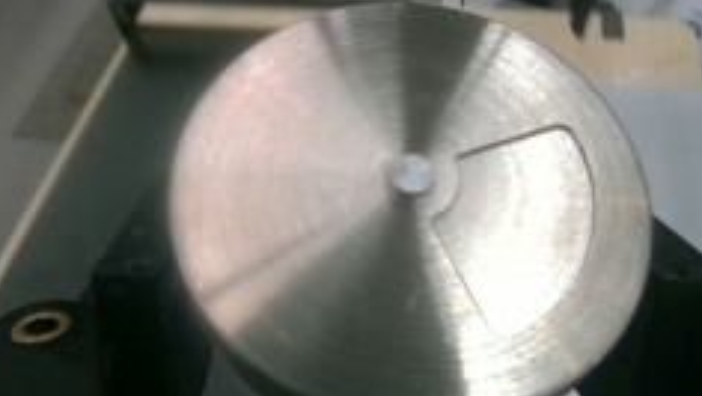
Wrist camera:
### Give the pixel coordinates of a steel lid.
(409, 215)

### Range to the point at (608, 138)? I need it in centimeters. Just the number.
8.0

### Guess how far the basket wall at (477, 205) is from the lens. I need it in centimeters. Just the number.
not in the image

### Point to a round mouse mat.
no round mouse mat visible

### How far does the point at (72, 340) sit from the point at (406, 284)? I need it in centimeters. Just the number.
3.7

